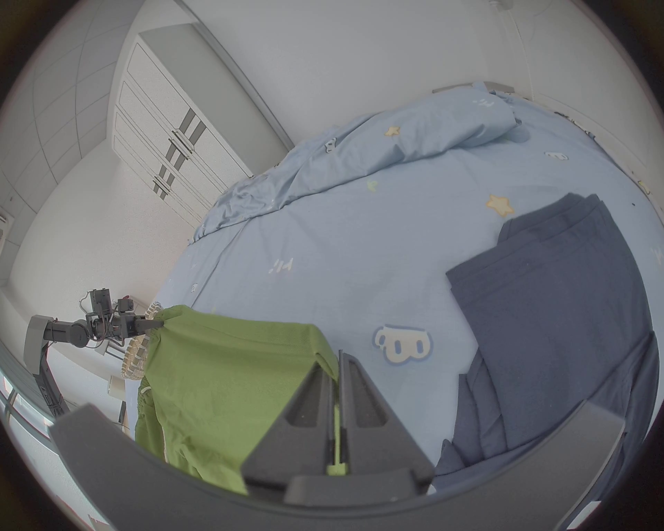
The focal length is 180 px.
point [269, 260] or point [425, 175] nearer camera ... Point [425, 175]
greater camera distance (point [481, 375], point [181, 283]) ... Point [181, 283]
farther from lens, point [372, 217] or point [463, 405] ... Point [372, 217]
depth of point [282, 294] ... 25.9 cm
